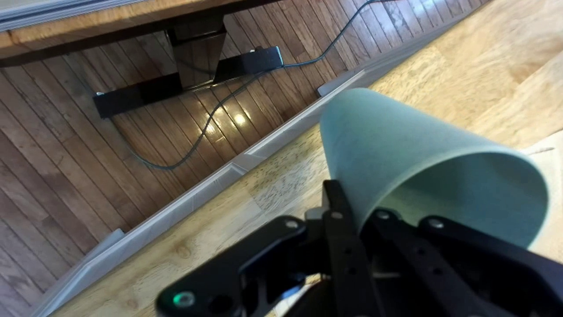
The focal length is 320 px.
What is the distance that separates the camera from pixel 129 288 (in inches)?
12.29

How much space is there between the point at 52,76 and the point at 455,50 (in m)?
1.143

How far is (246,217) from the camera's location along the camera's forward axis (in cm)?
33.8

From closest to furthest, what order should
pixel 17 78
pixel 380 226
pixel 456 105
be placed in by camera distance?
pixel 380 226 < pixel 456 105 < pixel 17 78

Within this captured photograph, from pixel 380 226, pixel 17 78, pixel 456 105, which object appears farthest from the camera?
pixel 17 78

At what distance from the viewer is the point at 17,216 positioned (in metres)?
1.031

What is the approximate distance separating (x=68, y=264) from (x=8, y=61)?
36.15 inches

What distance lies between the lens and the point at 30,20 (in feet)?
1.047

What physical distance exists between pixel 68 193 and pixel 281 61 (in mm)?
843

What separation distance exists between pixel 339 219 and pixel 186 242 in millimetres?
239

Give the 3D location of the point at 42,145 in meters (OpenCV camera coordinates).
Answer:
(-0.772, -0.048, 1.032)

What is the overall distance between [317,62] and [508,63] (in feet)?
2.840

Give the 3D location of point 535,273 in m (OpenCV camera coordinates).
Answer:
(0.073, 0.033, 0.094)

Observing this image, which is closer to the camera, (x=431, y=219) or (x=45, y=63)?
(x=431, y=219)

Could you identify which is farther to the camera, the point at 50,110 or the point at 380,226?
the point at 50,110

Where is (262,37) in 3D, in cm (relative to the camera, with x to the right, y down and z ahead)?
(-8.0, -45.2, 118.4)

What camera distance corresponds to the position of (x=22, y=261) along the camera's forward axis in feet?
3.404

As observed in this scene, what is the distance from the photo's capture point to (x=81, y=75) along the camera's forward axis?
3.419 ft

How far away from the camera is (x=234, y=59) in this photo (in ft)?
3.665

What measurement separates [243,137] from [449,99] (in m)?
0.857

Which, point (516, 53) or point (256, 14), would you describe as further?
point (256, 14)

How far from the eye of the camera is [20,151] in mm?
1020

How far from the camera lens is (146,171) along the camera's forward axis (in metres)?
1.104
